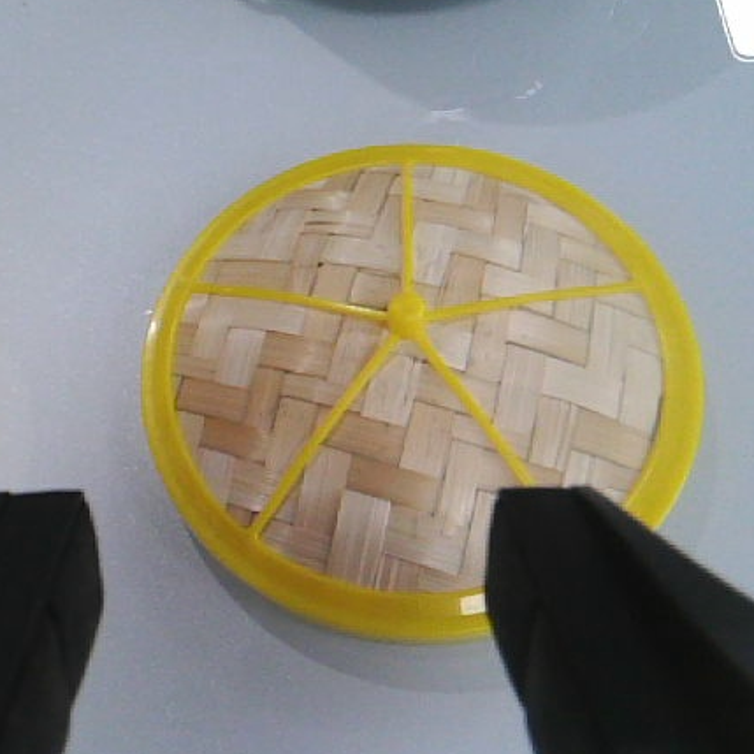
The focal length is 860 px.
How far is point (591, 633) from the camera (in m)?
0.087
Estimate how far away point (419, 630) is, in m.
0.301
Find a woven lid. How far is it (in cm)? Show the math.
Pixel: (410, 333)
Endpoints: (188, 520), (640, 242)
Apparent span = √((640 − 188)² + (520 − 242)²) = 531 px
True span ≈ 21.9 cm
Depth = focal length × true span ÷ apparent span = 860 × 21.9 ÷ 531 = 35.5 cm
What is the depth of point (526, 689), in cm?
10.1
